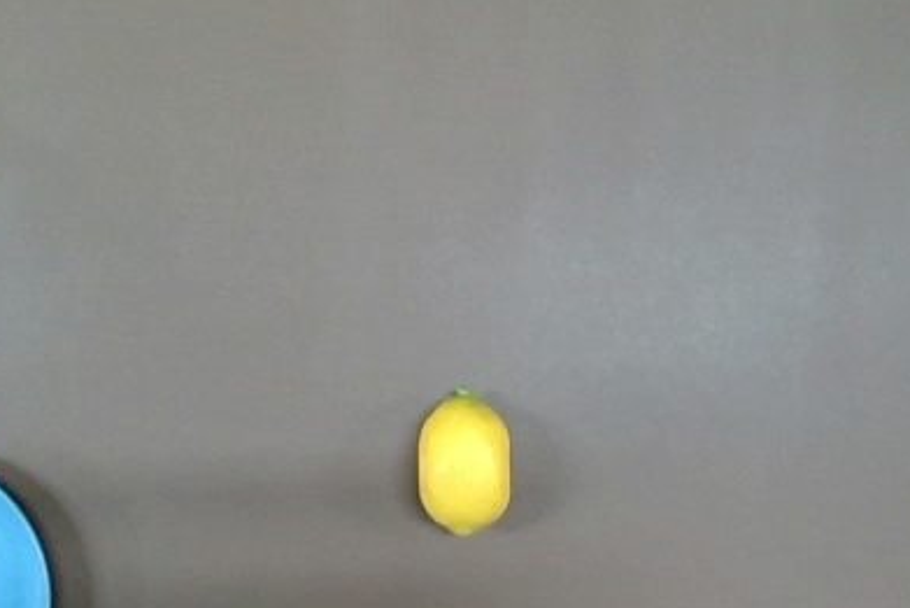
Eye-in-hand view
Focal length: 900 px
- the lemon at x=461, y=439 real width: 5.5 centimetres
- the lemon at x=461, y=439 depth from viewpoint: 53.9 centimetres
- true length of the lemon at x=461, y=439: 8.9 centimetres
